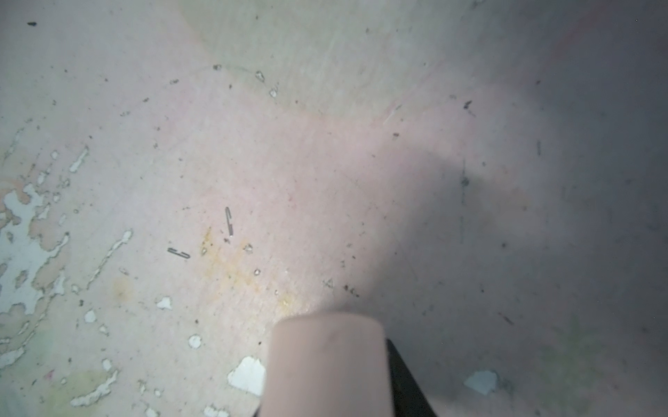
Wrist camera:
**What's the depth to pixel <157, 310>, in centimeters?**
I'd estimate 11.8 centimeters.

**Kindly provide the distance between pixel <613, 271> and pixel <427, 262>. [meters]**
Just about 0.063 meters.

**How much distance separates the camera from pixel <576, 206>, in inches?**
Around 3.3 inches.

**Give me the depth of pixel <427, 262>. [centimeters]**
Maybe 9.4 centimeters.

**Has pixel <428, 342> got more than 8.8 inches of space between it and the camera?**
no

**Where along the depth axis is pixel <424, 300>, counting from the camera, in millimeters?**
The depth is 95 millimeters.

